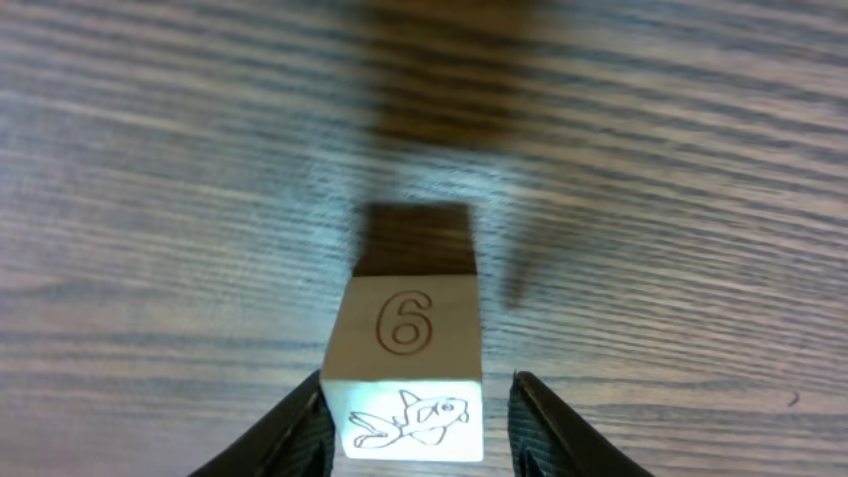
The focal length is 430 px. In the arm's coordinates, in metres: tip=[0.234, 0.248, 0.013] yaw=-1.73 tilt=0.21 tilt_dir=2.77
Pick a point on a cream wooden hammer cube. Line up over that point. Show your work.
Cream wooden hammer cube: at (402, 372)
Spot straight below the gripper: (419, 394)
Gap right in the image ≈ -0.002 m
Gap up in the image ≈ 0.017 m
Image right, in the arm's axes = (cos(yaw), sin(yaw)) = (cos(-1.73), sin(-1.73)) = (-0.159, -0.987)
Image up, in the arm's axes = (-sin(yaw), cos(yaw)) = (0.987, -0.159)
Move = gap right × image right + gap up × image up = -0.002 × (-0.159, -0.987) + 0.017 × (0.987, -0.159) = (0.017, -0.001) m
New position = tip + move = (0.234, 0.248) + (0.017, -0.001) = (0.251, 0.247) m
Distance to move = √(0.017² + (-0.001)²) = 0.017 m
Lined up before the move (within 0.02 m)? 0.017 < 0.02, so yes
